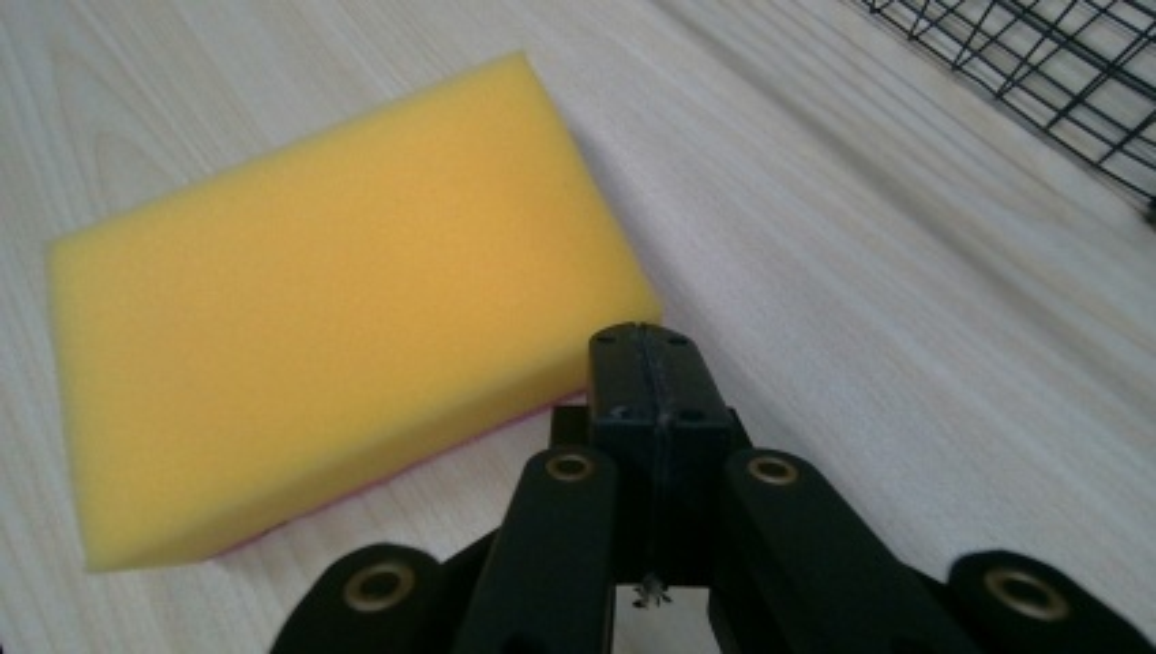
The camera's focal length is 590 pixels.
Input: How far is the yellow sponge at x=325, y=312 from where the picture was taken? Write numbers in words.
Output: Eleven centimetres
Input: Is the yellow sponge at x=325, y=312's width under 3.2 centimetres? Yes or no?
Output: No
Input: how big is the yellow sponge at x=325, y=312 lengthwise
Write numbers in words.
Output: Eleven centimetres
